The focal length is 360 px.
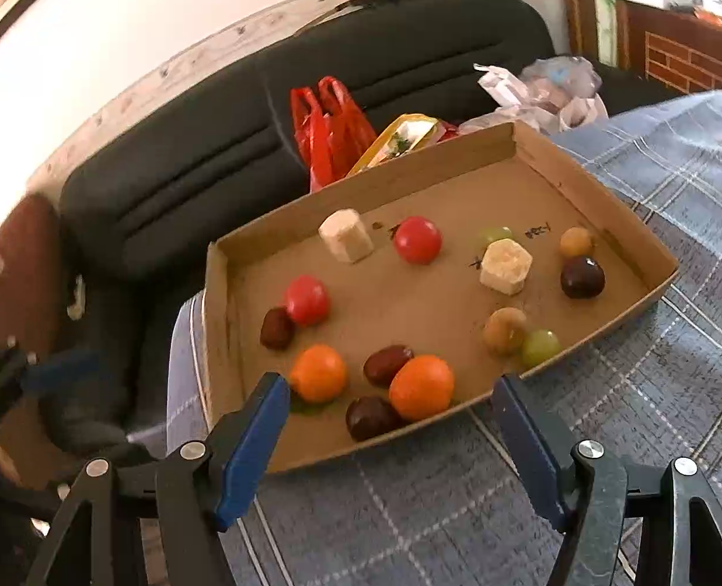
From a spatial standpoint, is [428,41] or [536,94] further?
[428,41]

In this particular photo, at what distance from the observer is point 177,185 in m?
0.962

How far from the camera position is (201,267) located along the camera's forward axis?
1053 millimetres

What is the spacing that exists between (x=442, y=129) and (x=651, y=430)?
78.6 cm

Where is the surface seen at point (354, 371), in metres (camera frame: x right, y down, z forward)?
(-0.004, 0.050, 0.225)

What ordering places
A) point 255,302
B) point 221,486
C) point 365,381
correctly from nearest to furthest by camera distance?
point 221,486 → point 365,381 → point 255,302

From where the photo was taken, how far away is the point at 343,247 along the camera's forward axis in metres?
0.270

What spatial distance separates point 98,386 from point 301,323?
0.814 m

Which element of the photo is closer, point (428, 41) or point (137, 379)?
point (137, 379)

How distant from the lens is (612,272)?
0.670 feet

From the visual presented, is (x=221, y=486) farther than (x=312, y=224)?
No

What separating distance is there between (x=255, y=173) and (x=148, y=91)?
1.777 ft

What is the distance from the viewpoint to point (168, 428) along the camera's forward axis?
0.804ft

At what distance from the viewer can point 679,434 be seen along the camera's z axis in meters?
0.130

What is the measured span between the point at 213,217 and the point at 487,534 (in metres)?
1.051

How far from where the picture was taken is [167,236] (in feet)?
3.269

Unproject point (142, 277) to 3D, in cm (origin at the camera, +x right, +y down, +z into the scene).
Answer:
(-72.2, -4.7, 102.5)

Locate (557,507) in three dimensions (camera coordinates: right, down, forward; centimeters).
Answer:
(4.1, 4.7, 5.9)

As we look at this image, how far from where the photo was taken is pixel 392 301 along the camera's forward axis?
249 mm

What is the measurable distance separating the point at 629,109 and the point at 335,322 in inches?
40.11

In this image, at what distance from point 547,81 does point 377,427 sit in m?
1.026

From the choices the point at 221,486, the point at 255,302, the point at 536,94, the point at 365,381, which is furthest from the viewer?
the point at 536,94

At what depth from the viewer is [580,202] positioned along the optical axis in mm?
239
